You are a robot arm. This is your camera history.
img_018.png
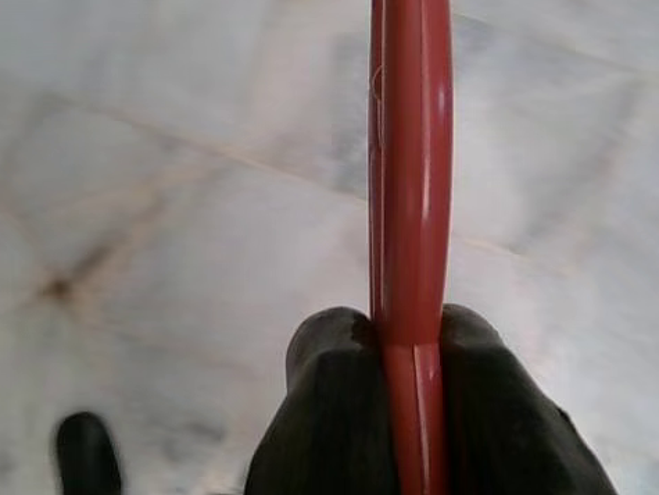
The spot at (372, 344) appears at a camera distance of 3.0 inches.
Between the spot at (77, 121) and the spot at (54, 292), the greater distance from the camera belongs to the spot at (77, 121).
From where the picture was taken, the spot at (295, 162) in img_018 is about 25.6 inches away.
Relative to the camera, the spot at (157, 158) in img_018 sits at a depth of 27.2 inches.
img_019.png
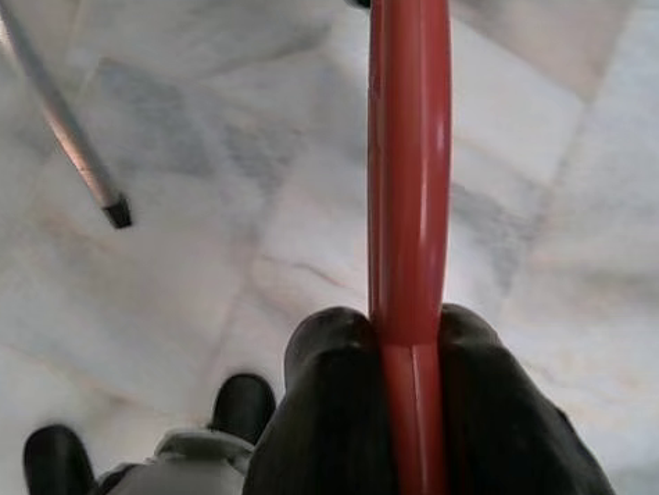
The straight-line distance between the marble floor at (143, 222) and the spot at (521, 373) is 24.5 inches.
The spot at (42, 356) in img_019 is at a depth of 24.6 inches.
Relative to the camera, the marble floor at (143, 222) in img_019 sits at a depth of 25.3 inches.
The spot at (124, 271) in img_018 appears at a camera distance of 25.5 inches.
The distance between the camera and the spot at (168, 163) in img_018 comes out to 26.9 inches.
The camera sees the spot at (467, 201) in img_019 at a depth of 25.3 inches.
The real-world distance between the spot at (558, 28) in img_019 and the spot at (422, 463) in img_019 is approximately 27.9 inches.
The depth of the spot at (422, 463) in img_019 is 2.6 inches.
